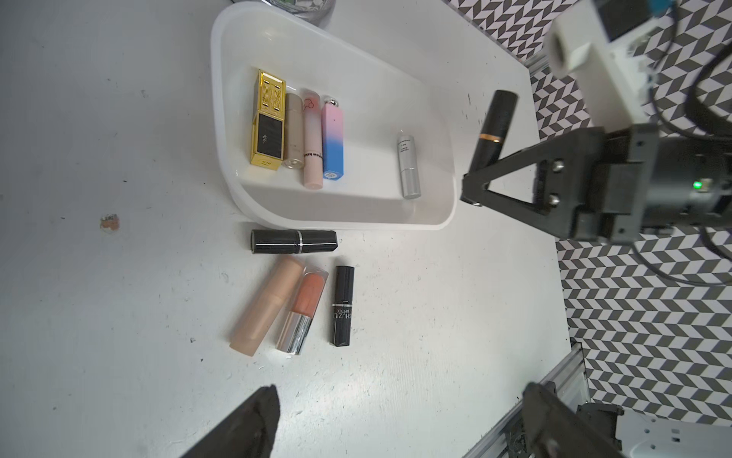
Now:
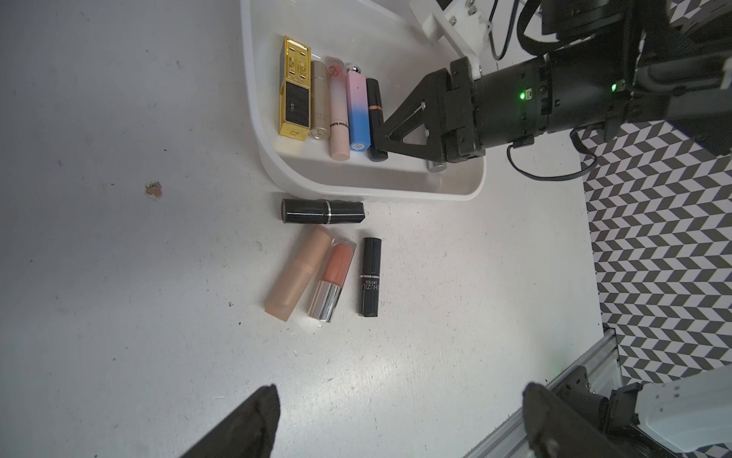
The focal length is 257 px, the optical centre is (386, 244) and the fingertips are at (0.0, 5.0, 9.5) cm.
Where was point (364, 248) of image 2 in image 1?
[337, 277]
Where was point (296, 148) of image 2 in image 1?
[267, 177]
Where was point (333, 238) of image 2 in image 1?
[304, 268]
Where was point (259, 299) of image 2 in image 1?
[224, 333]
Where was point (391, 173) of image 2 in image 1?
[365, 201]
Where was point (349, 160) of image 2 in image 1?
[322, 188]
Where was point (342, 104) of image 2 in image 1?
[317, 135]
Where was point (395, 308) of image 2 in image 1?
[368, 335]
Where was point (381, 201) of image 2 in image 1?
[355, 229]
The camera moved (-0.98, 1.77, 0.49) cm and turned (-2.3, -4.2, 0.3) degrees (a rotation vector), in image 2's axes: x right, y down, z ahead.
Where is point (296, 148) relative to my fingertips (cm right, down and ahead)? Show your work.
Same point in image 1: (267, 177)
Lens distortion: small, but non-square pixels can throw off triangulation
Depth by eye: about 25.4 cm
Right of the camera: about -9.0 cm
Down from the camera: about -9.0 cm
From the fingertips = (right, down, depth) - fingertips = (-9.0, -9.0, 25.4) - (0.0, 5.0, 9.5) = (-9.0, -14.0, 15.9) cm
If I closed now, would that point be between the fingertips? no
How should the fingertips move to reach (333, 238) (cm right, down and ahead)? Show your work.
Same point in image 1: (304, 268)
Lens distortion: small, but non-square pixels can throw off triangulation
Depth by eye: about 26.6 cm
Right of the camera = (x - centre x) * depth / focal length = (333 - 386) * 26.6 / 257 = -5.5 cm
Down from the camera = (y - centre y) * depth / focal length = (238 - 244) * 26.6 / 257 = -0.6 cm
From the fingertips = (right, down, depth) - fingertips = (-5.5, -0.6, 26.6) - (0.0, 5.0, 9.5) = (-5.5, -5.6, 17.1) cm
If I closed now, would that point be between the fingertips? no
